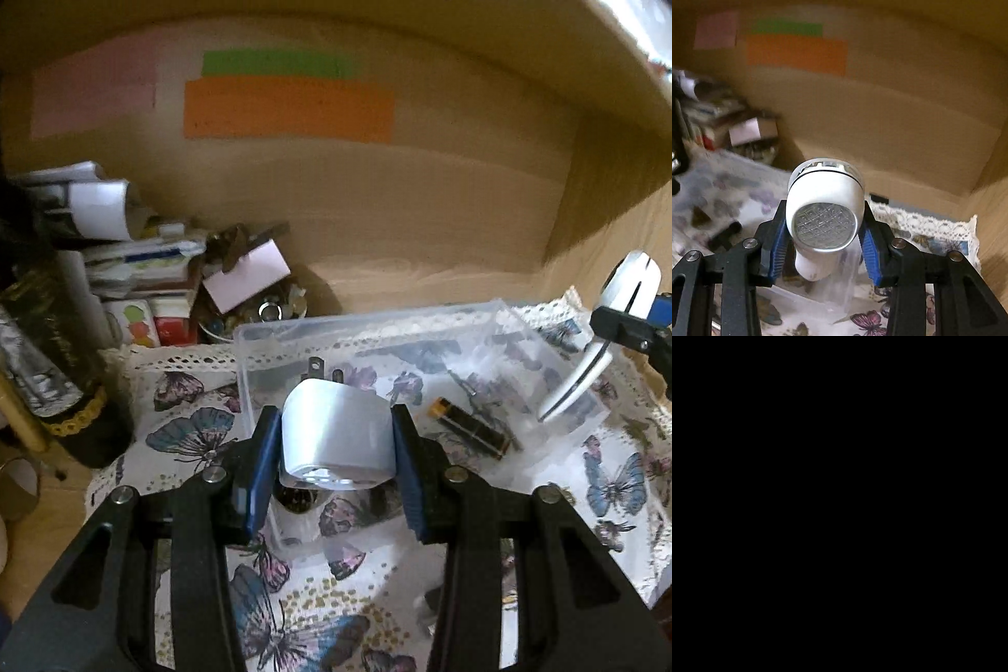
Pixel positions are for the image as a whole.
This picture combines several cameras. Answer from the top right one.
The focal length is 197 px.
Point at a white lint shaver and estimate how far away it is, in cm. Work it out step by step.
Position in the image: (824, 215)
Opposite edges: (786, 216), (860, 223)
Size in pixels = √((860 − 786)² + (223 − 216)²) = 74 px
Actual size ≈ 3.7 cm
Distance = focal length × actual size / size in pixels = 197 × 3.7 / 74 = 9.9 cm
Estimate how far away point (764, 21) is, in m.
0.294
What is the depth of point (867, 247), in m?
0.087
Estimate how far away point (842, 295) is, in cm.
20.3
